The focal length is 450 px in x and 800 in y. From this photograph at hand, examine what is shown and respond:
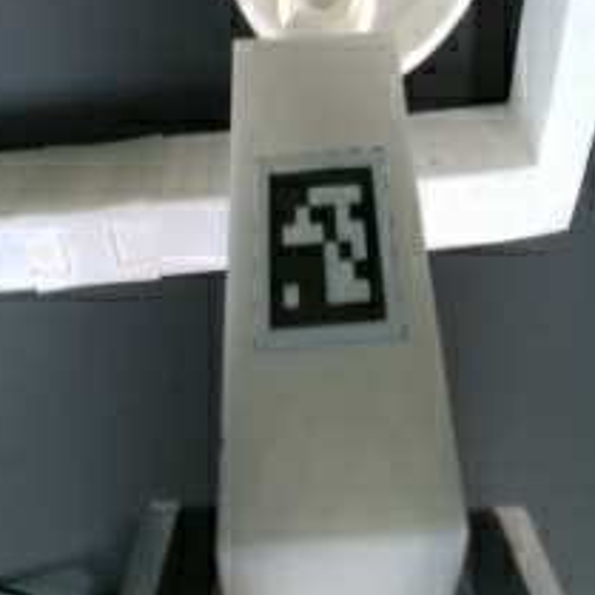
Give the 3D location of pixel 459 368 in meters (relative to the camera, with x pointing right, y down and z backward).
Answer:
(0.093, 0.023, -0.258)

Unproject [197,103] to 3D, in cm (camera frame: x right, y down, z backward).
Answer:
(-4.2, -4.6, -19.3)

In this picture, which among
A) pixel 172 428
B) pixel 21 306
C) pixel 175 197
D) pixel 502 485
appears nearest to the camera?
pixel 175 197

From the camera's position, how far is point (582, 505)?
0.312 m

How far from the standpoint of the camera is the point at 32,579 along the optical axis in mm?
320

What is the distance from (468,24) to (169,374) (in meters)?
0.179

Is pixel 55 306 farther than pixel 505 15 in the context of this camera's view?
Yes

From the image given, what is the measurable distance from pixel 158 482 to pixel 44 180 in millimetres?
137

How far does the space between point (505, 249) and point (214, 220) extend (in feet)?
0.479

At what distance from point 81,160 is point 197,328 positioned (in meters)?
0.074

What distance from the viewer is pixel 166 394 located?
10.11 inches

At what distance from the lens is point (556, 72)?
16.0 centimetres

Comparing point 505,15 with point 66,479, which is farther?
point 66,479

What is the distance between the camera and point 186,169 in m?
0.185

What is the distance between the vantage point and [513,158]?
17.7 centimetres

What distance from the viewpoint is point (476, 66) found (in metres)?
0.190

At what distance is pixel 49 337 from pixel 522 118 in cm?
23.4

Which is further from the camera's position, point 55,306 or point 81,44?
point 55,306

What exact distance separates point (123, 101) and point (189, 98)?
2.7 centimetres

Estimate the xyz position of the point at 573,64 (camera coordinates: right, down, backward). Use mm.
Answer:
(98, -46, -158)

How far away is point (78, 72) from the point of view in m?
0.186

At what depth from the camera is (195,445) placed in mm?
274

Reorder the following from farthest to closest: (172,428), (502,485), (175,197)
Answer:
(502,485) > (172,428) > (175,197)
